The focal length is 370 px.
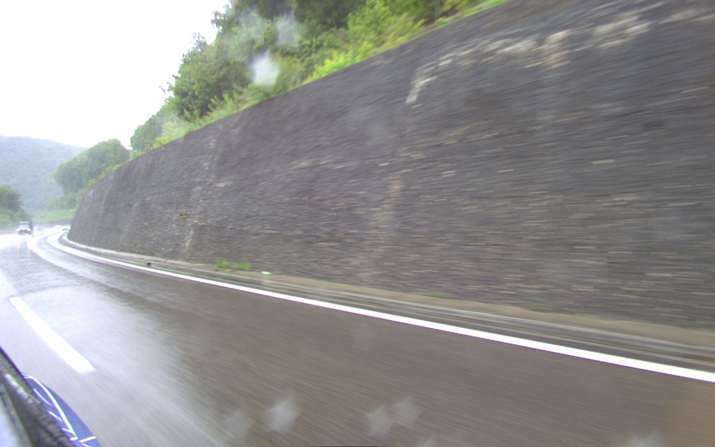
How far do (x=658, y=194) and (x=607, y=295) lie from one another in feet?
5.22

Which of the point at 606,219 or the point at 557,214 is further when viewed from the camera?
the point at 557,214

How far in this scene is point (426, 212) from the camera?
787 centimetres

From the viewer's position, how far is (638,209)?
554cm

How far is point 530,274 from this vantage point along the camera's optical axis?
6180 mm

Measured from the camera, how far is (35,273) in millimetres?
12605

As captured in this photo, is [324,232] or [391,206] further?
[324,232]

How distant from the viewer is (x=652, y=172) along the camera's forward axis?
5500mm

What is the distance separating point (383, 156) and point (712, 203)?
590cm

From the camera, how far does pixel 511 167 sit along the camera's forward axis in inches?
272

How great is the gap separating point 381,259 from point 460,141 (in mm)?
2929

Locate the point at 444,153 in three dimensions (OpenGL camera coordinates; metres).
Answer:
(1.98, 1.42, -7.93)

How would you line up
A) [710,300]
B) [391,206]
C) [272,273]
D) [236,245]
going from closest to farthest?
[710,300], [391,206], [272,273], [236,245]

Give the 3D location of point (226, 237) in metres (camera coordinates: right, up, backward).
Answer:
(-4.45, -0.51, -13.13)

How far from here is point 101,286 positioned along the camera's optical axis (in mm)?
9512

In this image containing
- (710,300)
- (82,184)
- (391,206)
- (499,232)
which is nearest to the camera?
(710,300)

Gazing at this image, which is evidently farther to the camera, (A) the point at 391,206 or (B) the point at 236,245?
(B) the point at 236,245

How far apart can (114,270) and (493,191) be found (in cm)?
1297

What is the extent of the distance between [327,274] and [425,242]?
2.73m

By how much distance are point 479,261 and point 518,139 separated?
2.36m

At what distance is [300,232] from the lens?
10.4m

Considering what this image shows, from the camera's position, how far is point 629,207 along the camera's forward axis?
18.3 ft

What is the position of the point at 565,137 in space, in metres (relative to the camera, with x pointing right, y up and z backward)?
(3.70, 1.43, -6.44)
